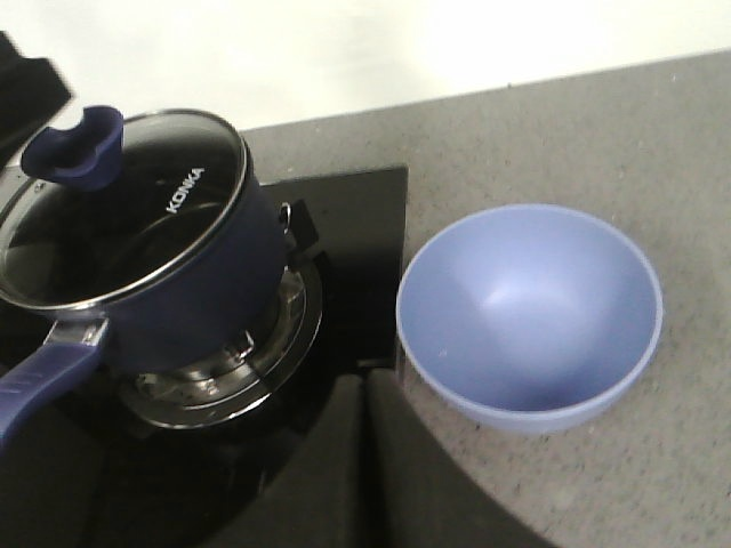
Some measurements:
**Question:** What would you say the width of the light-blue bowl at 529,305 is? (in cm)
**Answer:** 15.1 centimetres.

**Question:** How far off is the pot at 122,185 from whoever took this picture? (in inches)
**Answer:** 13.5 inches.

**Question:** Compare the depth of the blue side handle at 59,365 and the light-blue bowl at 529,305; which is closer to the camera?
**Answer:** The blue side handle.

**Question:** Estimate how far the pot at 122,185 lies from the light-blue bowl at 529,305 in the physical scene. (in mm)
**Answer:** 280 millimetres.

